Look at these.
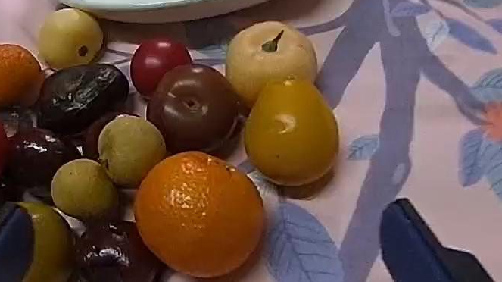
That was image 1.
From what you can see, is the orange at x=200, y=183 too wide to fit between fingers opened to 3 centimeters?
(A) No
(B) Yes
B
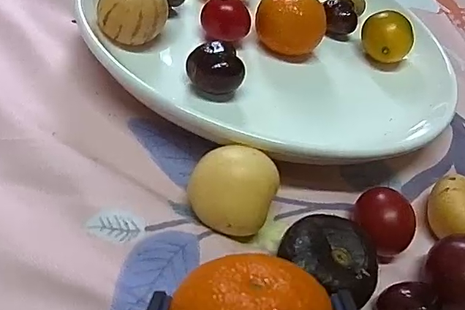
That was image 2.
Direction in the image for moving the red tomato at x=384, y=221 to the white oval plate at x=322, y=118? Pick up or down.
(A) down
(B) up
B
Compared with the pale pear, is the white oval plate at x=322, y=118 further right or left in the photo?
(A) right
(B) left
A
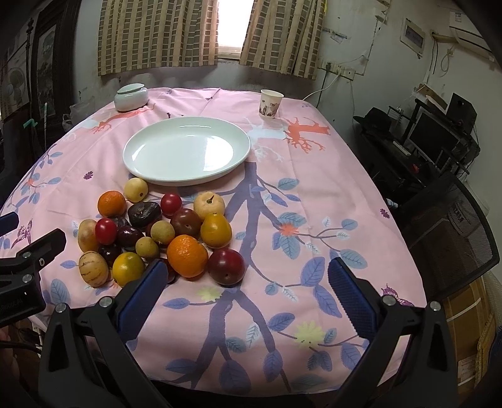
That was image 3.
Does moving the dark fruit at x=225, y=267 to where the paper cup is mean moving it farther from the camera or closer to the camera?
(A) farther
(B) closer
A
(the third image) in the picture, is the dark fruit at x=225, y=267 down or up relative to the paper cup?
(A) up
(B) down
B
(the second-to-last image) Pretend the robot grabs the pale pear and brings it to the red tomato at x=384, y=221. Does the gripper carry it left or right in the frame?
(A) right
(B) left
A
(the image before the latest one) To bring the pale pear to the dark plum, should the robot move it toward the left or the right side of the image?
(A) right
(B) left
A
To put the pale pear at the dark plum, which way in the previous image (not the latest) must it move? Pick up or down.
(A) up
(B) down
B
